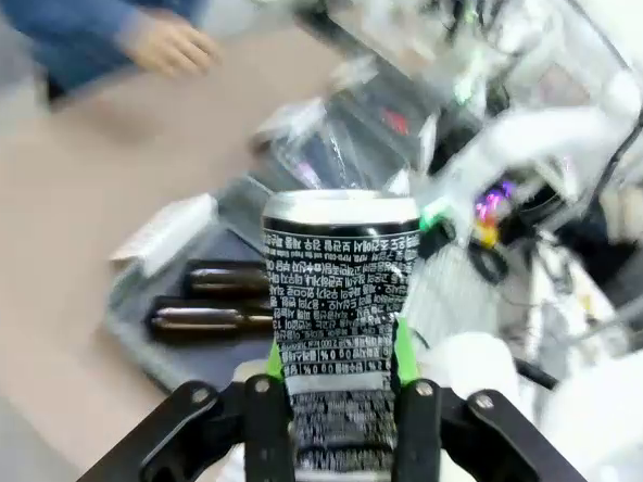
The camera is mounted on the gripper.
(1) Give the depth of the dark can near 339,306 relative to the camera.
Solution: Roughly 0.110 m
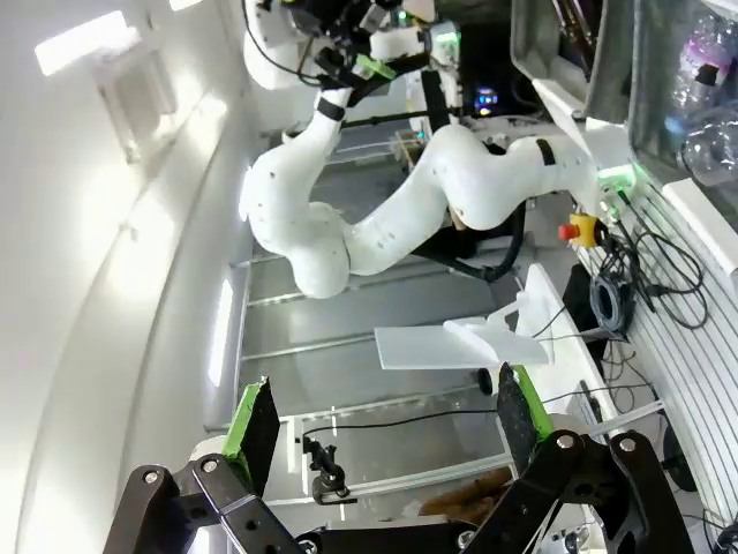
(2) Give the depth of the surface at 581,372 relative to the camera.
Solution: Roughly 0.872 m
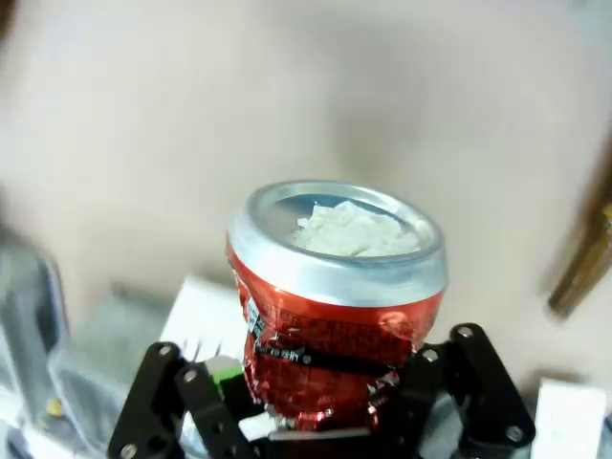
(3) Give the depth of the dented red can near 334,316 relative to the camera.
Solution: Roughly 0.090 m
